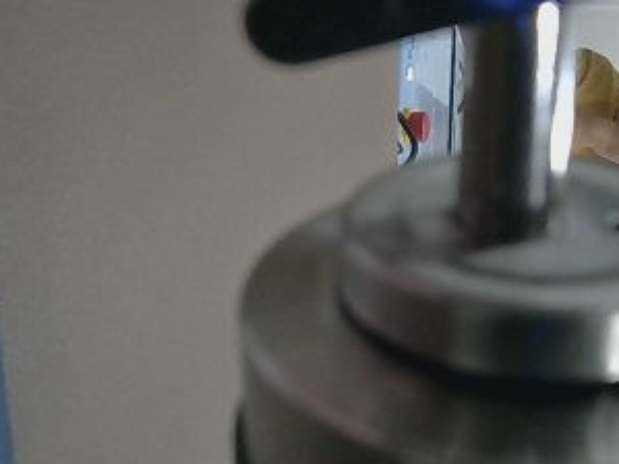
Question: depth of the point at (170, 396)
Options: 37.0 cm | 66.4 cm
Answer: 37.0 cm

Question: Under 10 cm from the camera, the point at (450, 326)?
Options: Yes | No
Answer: No

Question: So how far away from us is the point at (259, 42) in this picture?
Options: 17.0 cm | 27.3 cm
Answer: 17.0 cm

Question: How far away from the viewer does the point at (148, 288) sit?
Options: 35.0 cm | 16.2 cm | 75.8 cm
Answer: 35.0 cm

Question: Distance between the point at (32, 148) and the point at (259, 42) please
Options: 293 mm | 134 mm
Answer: 134 mm

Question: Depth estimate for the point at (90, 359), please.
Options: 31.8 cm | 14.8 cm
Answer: 31.8 cm

